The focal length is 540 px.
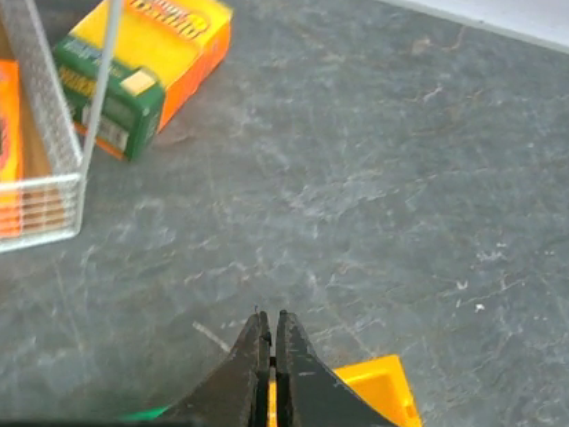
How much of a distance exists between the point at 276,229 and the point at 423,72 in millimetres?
274

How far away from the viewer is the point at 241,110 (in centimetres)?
46.7

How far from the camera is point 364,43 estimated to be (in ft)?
1.87

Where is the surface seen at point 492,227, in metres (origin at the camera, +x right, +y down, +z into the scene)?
(0.200, 0.014, 0.520)

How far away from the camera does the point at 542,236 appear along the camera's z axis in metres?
0.54

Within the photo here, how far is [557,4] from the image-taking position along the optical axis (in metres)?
0.69

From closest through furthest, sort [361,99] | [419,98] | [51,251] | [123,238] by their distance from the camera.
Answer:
[51,251] < [123,238] < [361,99] < [419,98]

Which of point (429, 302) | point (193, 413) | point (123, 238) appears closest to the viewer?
point (193, 413)

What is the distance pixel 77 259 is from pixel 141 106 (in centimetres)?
10.9

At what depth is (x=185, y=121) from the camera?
440mm

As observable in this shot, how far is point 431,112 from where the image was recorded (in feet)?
1.84

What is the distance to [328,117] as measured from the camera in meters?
0.50

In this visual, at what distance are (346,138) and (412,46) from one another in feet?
0.56

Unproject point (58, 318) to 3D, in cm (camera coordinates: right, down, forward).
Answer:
(-14.3, 6.7, 33.5)

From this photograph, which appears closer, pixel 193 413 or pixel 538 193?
pixel 193 413

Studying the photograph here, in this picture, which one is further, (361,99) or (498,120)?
(498,120)

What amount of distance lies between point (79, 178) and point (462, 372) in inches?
12.84

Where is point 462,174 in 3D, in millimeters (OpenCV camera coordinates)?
(175, -38, 537)

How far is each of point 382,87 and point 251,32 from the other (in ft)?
0.46

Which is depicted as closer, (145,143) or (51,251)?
(51,251)

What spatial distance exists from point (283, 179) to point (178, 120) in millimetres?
96

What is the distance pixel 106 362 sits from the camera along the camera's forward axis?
333mm

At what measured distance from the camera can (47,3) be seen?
0.44 m
